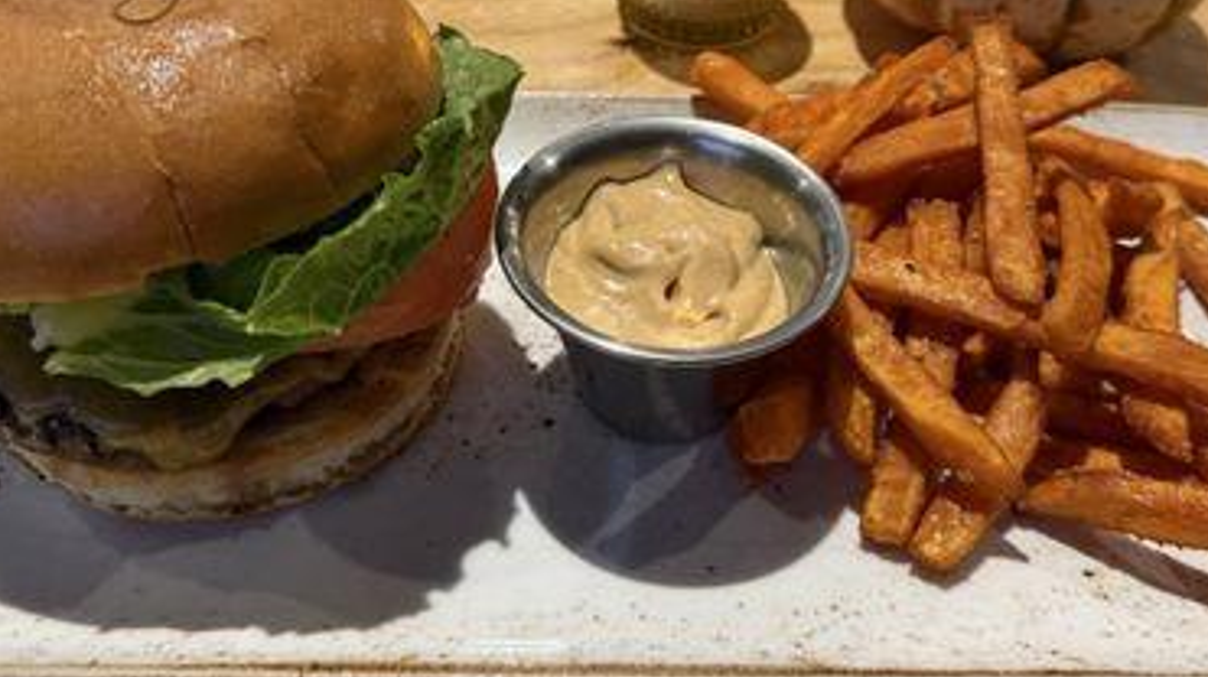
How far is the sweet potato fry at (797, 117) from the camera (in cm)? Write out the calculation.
Edge pixels: (768, 138), (838, 87)
True size ≈ 2.2 cm
Apparent size = √((838 − 768)² + (138 − 87)²) = 87 px
Focal length ≈ 1260 px
Depth = focal length × true size ÷ apparent size = 1260 × 2.2 ÷ 87 = 31.9 cm
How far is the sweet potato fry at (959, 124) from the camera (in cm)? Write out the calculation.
Edge pixels: (834, 183), (1123, 69)
True size ≈ 7.5 cm
Apparent size = √((1123 − 834)² + (183 − 69)²) = 311 px
Depth = focal length × true size ÷ apparent size = 1260 × 7.5 ÷ 311 = 30.4 cm
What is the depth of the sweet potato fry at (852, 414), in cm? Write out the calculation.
Edge pixels: (835, 347), (870, 467)
True size ≈ 2.6 cm
Apparent size = √((870 − 835)² + (467 − 347)²) = 125 px
Depth = focal length × true size ÷ apparent size = 1260 × 2.6 ÷ 125 = 26.2 cm
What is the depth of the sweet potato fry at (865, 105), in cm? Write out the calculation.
Edge pixels: (808, 165), (941, 37)
True size ≈ 4.6 cm
Apparent size = √((941 − 808)² + (165 − 37)²) = 185 px
Depth = focal length × true size ÷ apparent size = 1260 × 4.6 ÷ 185 = 31.3 cm
